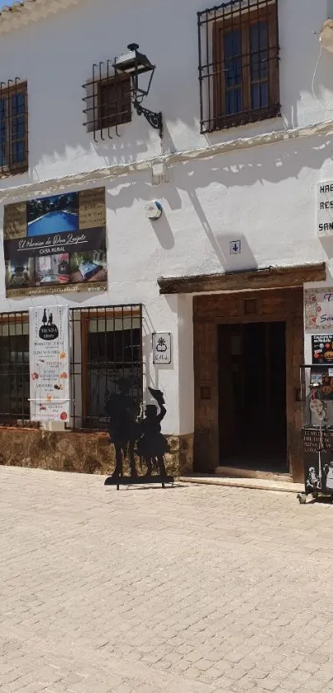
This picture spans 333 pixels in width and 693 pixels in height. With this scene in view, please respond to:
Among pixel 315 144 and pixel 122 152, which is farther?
pixel 122 152

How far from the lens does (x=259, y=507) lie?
7.00 metres

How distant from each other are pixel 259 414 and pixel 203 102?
226 inches

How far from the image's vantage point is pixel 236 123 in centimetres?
800

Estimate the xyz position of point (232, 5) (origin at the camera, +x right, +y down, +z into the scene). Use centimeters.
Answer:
(78, -403, 800)

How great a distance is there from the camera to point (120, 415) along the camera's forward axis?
27.2ft

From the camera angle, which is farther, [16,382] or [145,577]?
[16,382]

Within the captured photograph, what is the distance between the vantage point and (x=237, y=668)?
139 inches

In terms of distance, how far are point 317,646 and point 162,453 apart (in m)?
4.60

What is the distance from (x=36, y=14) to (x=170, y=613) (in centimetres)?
861

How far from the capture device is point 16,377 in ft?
33.5

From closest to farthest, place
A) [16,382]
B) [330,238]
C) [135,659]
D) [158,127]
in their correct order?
[135,659], [330,238], [158,127], [16,382]

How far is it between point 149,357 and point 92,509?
89.4 inches

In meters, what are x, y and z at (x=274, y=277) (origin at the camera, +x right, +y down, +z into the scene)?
(1.22, -0.78, 7.63)

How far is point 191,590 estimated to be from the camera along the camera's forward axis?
466 cm

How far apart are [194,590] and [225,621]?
1.86 feet

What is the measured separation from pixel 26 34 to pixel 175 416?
6.03 metres

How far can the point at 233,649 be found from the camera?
3.73 metres

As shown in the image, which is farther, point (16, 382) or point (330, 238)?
point (16, 382)

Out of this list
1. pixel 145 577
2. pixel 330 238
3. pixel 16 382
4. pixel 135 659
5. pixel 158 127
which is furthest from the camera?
pixel 16 382

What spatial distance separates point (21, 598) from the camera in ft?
15.2

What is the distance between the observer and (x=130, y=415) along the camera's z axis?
834 centimetres

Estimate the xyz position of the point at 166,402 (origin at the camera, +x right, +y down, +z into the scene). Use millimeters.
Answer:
(0, 709, 8555)
